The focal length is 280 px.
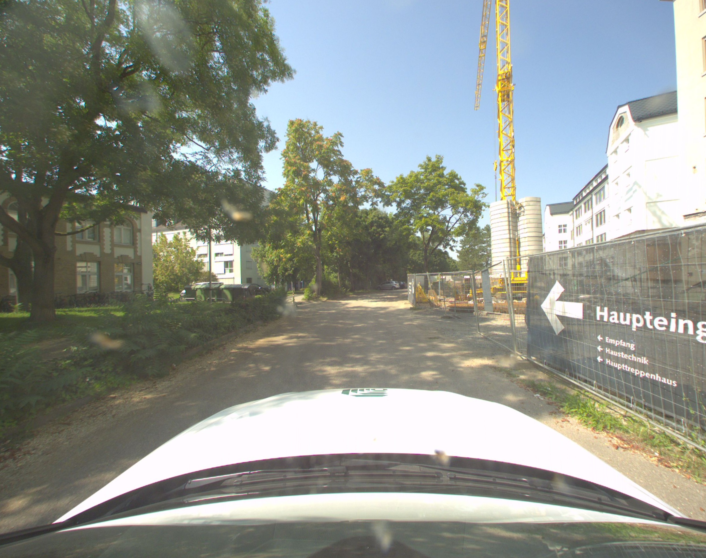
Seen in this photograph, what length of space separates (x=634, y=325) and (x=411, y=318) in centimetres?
930

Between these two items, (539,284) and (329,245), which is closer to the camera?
(539,284)

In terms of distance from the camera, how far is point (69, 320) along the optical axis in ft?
32.5

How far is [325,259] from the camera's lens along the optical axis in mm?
25803

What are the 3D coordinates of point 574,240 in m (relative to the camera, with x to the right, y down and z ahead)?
(52.12, -8.84, 64.68)

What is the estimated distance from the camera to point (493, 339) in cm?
761

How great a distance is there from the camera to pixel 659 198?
2712cm

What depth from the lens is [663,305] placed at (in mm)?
2538

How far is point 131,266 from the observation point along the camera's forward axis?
2288 centimetres

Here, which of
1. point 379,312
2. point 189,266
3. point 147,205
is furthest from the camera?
point 189,266

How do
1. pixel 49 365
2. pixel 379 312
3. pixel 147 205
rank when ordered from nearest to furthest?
pixel 49 365 → pixel 147 205 → pixel 379 312

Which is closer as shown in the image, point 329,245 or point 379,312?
point 379,312

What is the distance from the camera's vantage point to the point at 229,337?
7646 millimetres

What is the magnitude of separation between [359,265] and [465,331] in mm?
27340

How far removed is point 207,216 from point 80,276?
19.8 m

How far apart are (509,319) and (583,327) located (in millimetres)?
1774

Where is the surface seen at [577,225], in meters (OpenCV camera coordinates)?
(50.22, -11.88, 61.55)

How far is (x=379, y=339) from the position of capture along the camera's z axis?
7919 millimetres

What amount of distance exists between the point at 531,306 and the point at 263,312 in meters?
8.86

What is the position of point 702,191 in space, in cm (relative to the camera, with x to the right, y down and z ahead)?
(2248, -554, 1748)

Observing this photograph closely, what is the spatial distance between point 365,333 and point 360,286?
35.1m

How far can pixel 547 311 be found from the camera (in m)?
4.45
